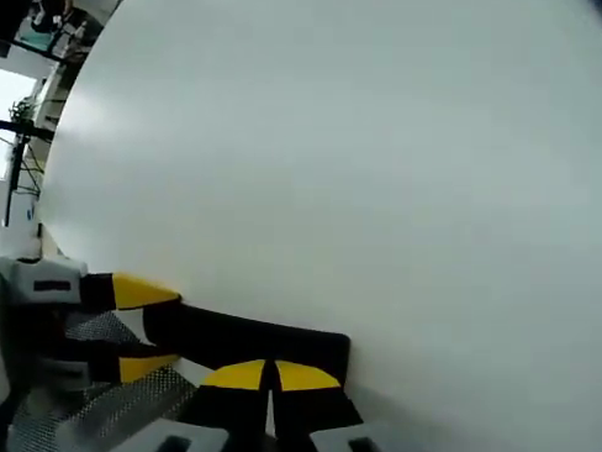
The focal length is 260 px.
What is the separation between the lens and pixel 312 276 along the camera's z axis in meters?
0.134

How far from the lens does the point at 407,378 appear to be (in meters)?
0.108

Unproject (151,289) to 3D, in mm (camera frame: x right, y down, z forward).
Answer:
(-96, 40, 145)

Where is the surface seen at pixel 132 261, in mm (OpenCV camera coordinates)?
(-150, 29, 196)

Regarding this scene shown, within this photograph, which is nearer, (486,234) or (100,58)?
(486,234)

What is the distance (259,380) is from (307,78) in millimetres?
168

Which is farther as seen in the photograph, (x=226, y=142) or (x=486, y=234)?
(x=226, y=142)

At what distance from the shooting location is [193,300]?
6.43 inches

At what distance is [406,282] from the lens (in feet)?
0.382

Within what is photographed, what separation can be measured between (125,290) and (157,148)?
131mm

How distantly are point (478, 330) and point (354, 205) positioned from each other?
91 millimetres

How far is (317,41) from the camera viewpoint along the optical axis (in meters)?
0.150

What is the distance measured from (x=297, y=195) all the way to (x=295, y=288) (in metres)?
0.050

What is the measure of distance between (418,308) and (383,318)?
0.061 feet

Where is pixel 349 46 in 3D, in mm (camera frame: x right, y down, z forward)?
(35, -119, 141)

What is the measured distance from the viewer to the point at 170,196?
0.183 meters

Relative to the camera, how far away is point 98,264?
0.226 m

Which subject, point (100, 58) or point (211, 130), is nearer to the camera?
point (211, 130)

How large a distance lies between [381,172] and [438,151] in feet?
0.109

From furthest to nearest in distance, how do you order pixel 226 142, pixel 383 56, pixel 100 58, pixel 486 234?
pixel 100 58
pixel 226 142
pixel 383 56
pixel 486 234

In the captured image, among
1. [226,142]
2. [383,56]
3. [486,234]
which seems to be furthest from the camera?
[226,142]

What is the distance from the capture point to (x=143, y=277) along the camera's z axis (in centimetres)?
18.7

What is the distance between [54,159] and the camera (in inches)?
15.28
